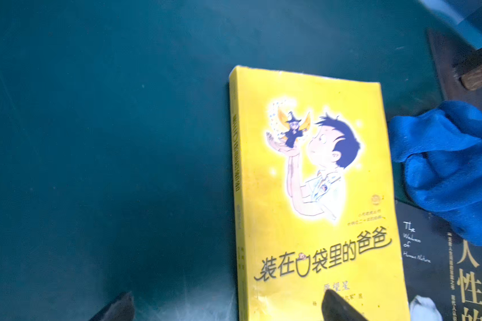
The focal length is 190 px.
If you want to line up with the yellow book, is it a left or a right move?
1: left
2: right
2
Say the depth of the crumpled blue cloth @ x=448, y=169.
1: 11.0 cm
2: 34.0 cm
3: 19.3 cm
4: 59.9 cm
3
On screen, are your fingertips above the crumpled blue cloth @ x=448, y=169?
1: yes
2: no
2
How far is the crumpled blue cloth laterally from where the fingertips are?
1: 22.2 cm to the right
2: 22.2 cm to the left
1
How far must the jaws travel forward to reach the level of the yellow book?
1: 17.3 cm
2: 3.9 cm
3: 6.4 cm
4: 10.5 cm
3
